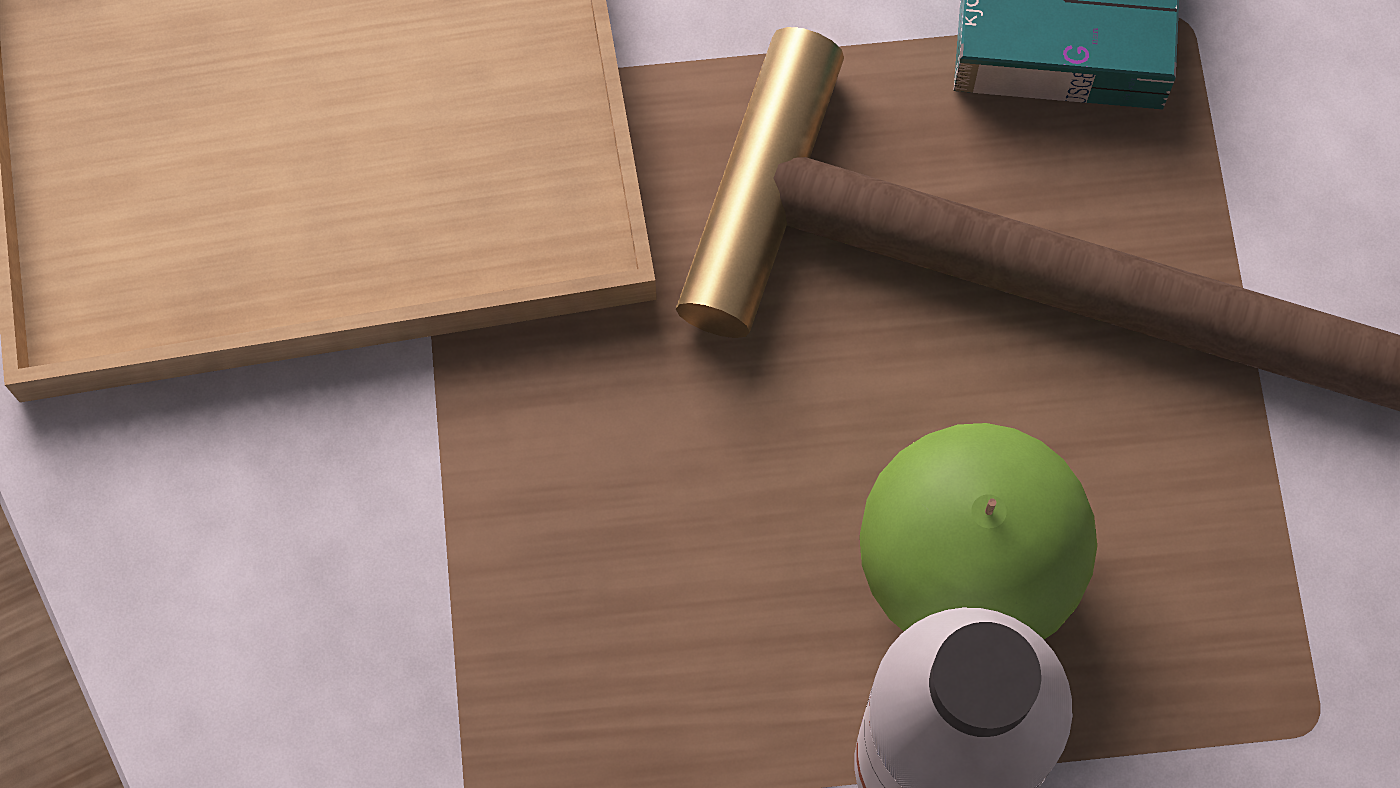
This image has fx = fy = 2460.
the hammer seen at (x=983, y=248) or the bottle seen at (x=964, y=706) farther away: the hammer
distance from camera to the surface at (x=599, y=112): 89 centimetres
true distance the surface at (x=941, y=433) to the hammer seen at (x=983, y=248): 8 centimetres
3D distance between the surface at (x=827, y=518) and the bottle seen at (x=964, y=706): 17 centimetres
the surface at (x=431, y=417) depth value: 85 centimetres
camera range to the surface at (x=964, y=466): 78 centimetres
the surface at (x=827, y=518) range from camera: 84 centimetres
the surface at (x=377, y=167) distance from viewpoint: 88 centimetres
